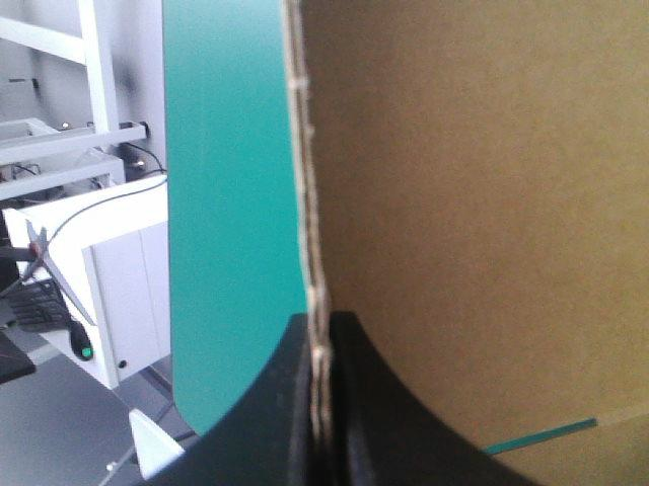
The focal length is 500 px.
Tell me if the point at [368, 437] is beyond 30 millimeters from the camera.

Yes.

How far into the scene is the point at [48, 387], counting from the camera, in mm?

The camera is 2467 millimeters from the point at [48, 387].

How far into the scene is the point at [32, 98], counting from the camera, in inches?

Its depth is about 94 inches.

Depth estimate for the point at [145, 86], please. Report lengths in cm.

I'd say 180 centimeters.

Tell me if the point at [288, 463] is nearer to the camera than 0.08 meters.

Yes.

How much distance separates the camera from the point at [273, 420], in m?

Somewhere near 0.07 meters.

